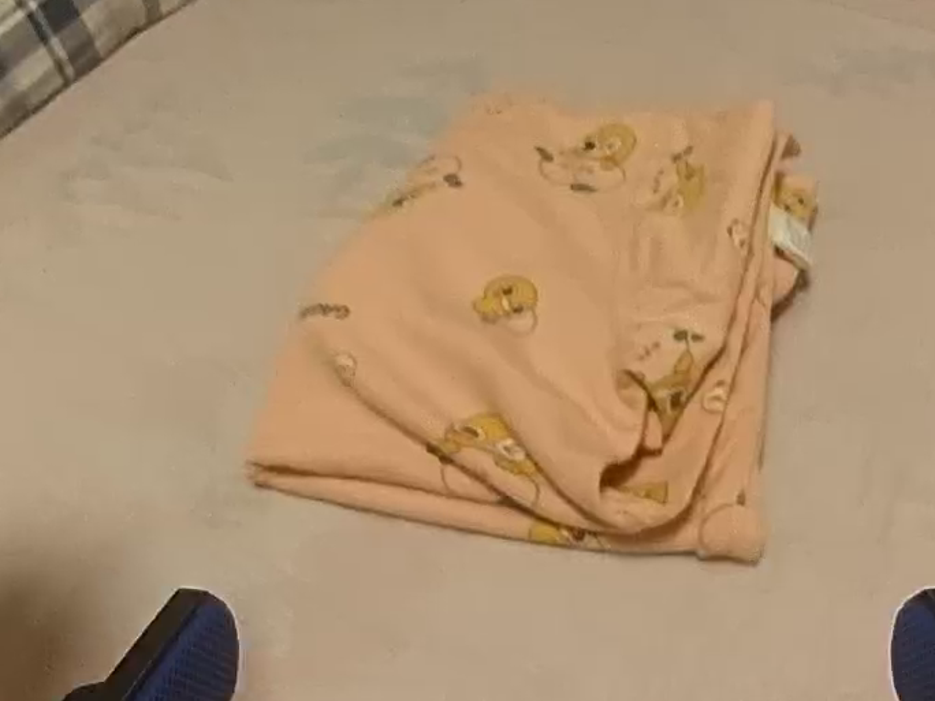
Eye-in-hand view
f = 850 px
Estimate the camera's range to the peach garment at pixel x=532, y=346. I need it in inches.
The peach garment at pixel x=532, y=346 sits about 11.0 inches away.
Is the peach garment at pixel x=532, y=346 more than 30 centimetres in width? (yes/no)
no
